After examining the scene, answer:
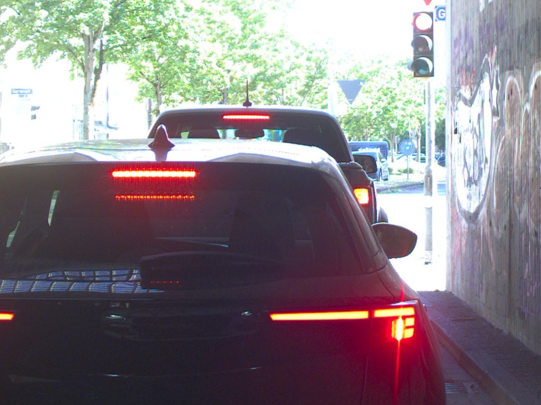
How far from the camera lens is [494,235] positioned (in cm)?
1347

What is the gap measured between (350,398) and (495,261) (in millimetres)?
9247

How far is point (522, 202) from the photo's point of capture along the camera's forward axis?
1195 centimetres

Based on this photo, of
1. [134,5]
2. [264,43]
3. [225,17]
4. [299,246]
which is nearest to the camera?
[299,246]

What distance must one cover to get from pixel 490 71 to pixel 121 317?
9.68 meters

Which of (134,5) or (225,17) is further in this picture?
(225,17)

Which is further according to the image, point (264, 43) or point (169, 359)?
point (264, 43)

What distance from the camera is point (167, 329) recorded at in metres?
4.27

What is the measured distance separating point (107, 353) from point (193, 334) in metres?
0.24

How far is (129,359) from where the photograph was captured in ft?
14.2

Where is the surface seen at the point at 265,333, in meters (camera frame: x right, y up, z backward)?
(-0.01, -0.36, -4.36)

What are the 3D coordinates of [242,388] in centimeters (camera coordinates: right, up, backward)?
(-8, -50, -434)

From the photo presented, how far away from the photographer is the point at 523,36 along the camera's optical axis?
11.9 meters

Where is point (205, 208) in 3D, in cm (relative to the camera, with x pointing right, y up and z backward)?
(-20, -2, -496)

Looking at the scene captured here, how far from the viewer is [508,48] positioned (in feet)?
41.4

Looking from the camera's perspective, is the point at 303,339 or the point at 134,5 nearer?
the point at 303,339

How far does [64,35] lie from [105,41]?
1.53 metres

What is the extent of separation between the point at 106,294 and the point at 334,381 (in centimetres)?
69

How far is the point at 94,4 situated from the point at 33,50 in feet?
21.2

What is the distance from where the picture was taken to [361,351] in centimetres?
441

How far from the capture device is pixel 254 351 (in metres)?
4.28

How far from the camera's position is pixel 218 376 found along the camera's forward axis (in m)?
4.25

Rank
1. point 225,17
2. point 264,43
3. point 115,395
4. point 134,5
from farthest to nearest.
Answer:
point 264,43 → point 225,17 → point 134,5 → point 115,395
